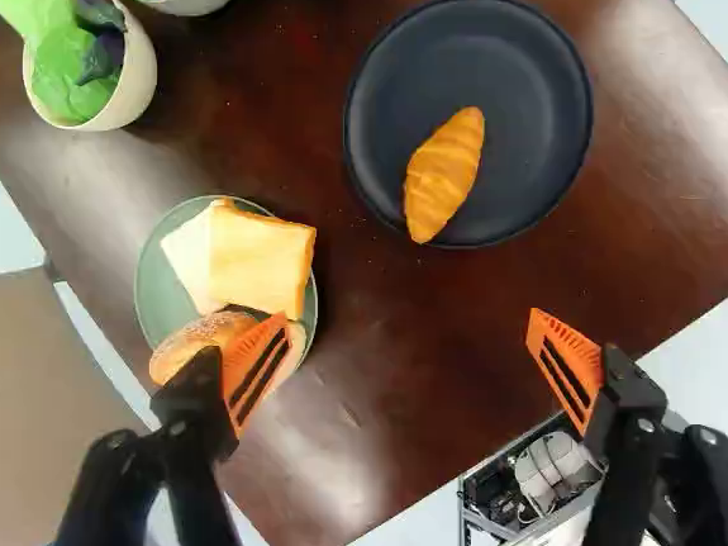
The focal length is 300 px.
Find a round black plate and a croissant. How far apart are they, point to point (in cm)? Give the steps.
Round black plate: at (536, 84), depth ≈ 30.8 cm
Croissant: at (443, 174), depth ≈ 29.0 cm
Difference across the image ≈ 13.9 cm
Depth difference = 30.8 − 29.0 = 1.8 cm
Total distance = √(difference across the image² + depth difference²) = √(13.9² + 1.8²) = 14.0 cm
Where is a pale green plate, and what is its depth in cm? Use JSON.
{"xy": [150, 278], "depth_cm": 39.3}
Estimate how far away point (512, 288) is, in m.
0.336
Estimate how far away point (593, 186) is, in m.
0.313
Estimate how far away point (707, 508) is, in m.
0.081
